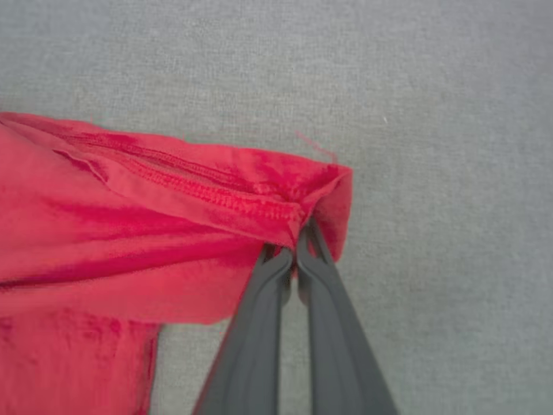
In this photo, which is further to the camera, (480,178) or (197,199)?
(480,178)

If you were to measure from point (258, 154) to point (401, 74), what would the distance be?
12.7cm

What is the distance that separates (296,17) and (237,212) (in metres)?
0.17

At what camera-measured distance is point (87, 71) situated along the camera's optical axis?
200mm

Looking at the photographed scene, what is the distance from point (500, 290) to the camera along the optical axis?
172mm

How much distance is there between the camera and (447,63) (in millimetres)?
202

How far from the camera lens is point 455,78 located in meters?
0.20

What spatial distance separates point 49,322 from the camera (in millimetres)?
168

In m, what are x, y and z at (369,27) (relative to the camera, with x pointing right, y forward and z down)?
(0.071, 0.209, -0.138)

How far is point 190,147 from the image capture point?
0.590ft

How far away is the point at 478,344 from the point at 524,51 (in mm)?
229

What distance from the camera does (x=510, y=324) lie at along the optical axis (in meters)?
0.17

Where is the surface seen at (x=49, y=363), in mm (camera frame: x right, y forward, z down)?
(-134, 166, 92)

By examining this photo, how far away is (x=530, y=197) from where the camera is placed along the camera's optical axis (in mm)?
182

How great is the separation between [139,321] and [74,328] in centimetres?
4.1

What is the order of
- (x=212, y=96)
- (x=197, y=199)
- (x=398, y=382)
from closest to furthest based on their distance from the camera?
(x=197, y=199) < (x=398, y=382) < (x=212, y=96)

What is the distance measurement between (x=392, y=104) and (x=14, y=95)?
0.27 meters

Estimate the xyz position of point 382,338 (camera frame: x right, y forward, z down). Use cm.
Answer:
(6.5, 16.8, 8.0)

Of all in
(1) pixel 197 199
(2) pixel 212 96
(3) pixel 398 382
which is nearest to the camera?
(1) pixel 197 199

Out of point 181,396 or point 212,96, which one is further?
point 212,96

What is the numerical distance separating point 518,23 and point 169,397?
380 millimetres

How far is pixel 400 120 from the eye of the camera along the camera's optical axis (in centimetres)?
19.1
